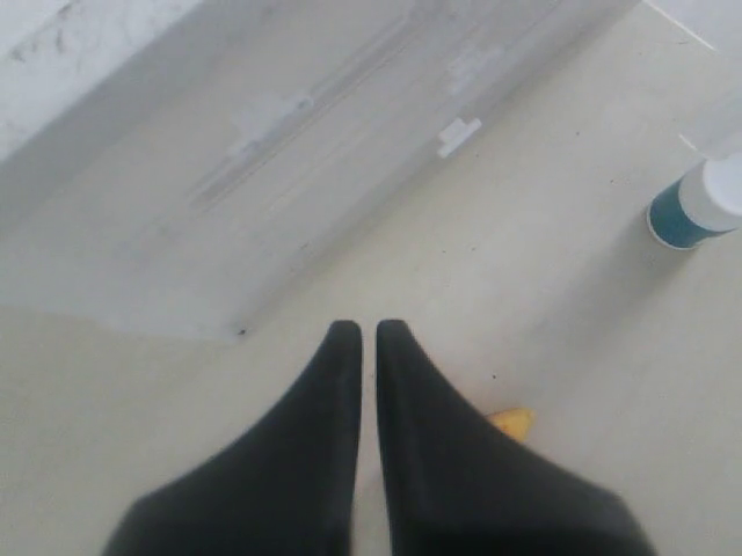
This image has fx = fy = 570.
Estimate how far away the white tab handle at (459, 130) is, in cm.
36.1
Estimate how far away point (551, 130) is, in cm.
35.4
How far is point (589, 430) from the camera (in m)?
0.311
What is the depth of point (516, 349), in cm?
32.5
